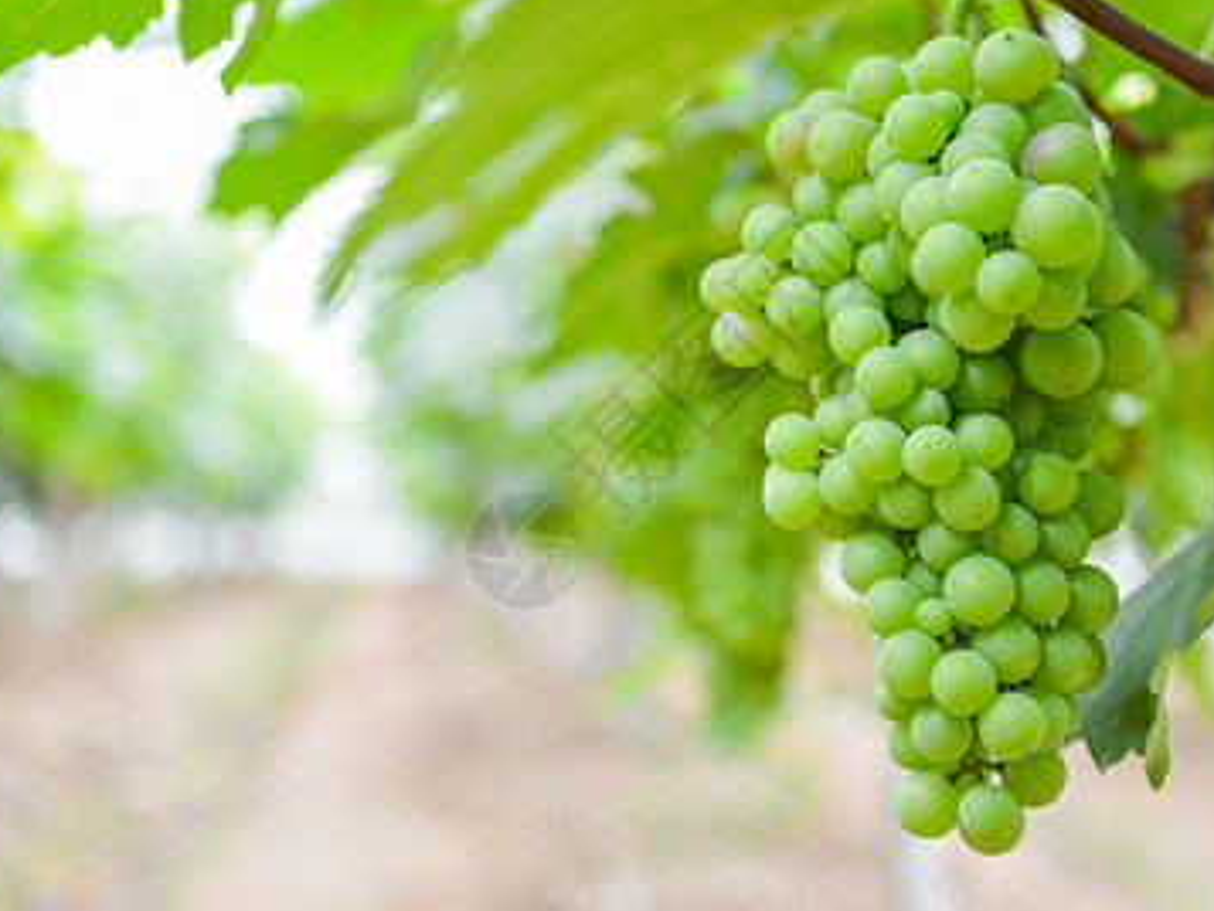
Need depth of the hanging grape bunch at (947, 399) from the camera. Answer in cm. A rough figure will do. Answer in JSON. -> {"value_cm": 43}
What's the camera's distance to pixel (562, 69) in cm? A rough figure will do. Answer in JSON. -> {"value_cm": 34}
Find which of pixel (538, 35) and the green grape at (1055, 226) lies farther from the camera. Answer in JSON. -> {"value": "green grape at (1055, 226)"}
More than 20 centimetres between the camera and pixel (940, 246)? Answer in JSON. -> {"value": true}
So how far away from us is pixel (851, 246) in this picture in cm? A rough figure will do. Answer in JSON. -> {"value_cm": 45}
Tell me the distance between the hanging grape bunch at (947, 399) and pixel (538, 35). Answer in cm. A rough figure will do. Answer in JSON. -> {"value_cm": 14}
